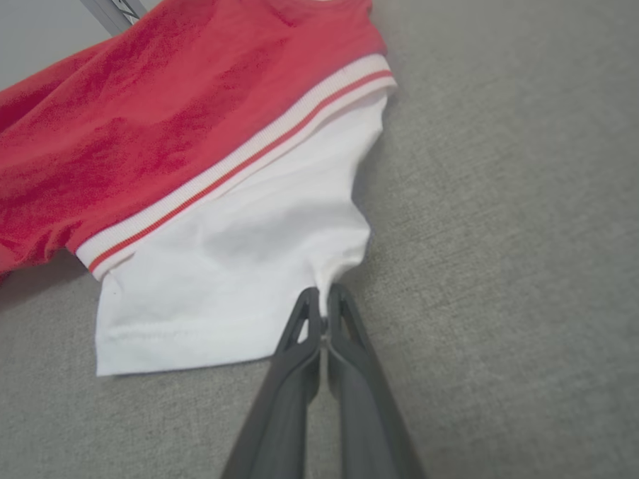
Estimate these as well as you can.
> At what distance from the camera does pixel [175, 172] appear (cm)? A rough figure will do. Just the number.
16
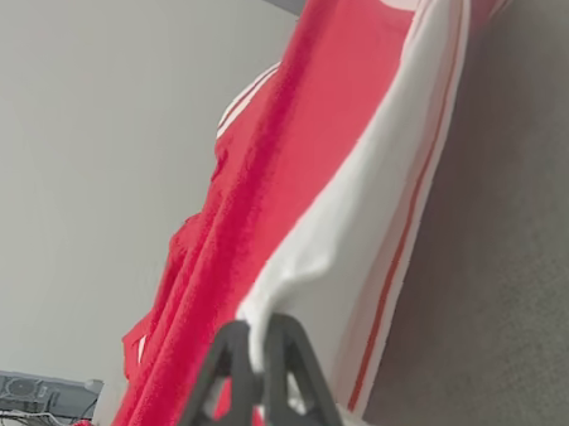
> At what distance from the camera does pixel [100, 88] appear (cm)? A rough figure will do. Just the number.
70
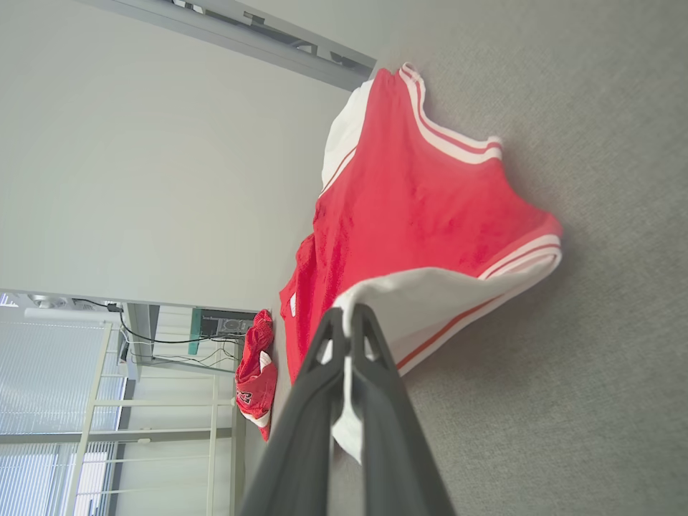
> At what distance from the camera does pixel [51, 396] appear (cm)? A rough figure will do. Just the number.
171
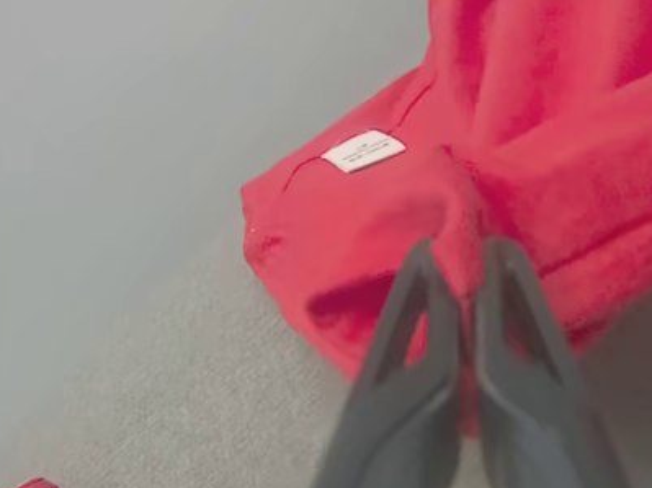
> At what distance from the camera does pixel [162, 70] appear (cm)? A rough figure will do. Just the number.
63
